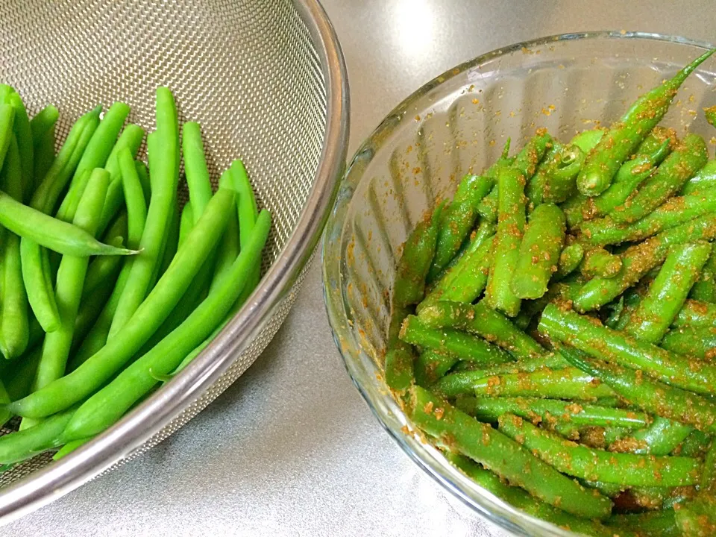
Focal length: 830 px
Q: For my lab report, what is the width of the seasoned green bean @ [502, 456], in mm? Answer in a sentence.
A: Measured across, the seasoned green bean @ [502, 456] comes to 10 millimetres.
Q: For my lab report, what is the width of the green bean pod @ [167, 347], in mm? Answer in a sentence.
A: Measured across, the green bean pod @ [167, 347] comes to 8 millimetres.
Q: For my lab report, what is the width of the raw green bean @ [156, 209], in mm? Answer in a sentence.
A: Measured across, the raw green bean @ [156, 209] comes to 9 millimetres.
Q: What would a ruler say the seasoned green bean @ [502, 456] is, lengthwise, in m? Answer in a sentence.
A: The maximum extent of the seasoned green bean @ [502, 456] is roughly 0.065 metres.
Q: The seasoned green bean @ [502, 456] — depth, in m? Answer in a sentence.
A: Relative to the camera, the seasoned green bean @ [502, 456] sits at a depth of 0.235 metres.
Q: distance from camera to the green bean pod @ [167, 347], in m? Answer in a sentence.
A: The camera is separated from the green bean pod @ [167, 347] by 0.256 metres.
